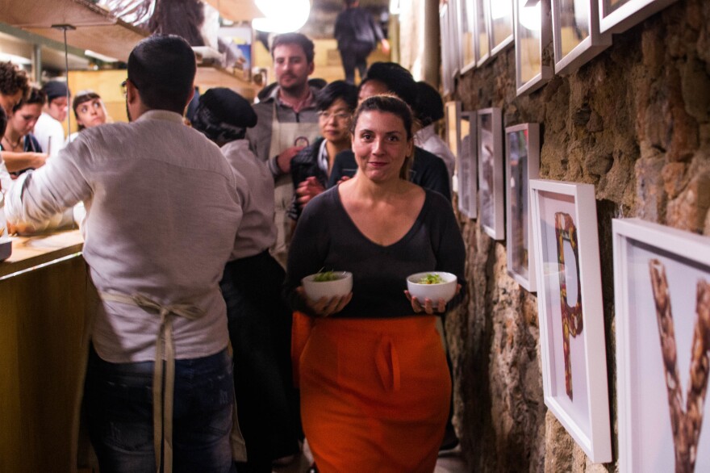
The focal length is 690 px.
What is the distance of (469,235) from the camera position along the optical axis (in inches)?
151

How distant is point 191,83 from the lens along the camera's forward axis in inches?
78.6

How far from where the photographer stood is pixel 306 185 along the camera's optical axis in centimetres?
361

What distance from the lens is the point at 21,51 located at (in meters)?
6.74

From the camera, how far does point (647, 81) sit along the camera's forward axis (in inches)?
47.0

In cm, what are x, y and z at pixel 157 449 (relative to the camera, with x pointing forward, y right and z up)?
(191, -55, -59)

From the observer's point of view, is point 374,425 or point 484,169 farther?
point 484,169

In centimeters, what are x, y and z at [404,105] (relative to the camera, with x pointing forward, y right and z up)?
(247, 18, 47)

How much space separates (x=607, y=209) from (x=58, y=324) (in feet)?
5.96

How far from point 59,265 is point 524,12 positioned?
1.71 metres

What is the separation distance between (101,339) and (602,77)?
4.73 ft

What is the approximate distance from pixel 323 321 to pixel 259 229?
633 millimetres

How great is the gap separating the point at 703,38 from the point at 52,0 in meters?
2.06

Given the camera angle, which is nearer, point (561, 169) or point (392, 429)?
point (561, 169)

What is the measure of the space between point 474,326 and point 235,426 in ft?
5.52

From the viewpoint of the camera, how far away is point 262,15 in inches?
195

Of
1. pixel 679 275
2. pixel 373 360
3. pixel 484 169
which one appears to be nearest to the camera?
pixel 679 275

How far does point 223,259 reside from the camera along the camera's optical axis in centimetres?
203

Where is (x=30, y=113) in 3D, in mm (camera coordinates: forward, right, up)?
(3973, -1878, 712)

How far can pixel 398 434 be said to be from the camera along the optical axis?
2.42 meters

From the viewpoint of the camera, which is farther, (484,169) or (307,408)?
(484,169)

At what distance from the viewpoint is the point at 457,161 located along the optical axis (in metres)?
4.09

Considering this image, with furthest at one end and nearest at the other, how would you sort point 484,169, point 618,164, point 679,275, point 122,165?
point 484,169 > point 122,165 > point 618,164 > point 679,275
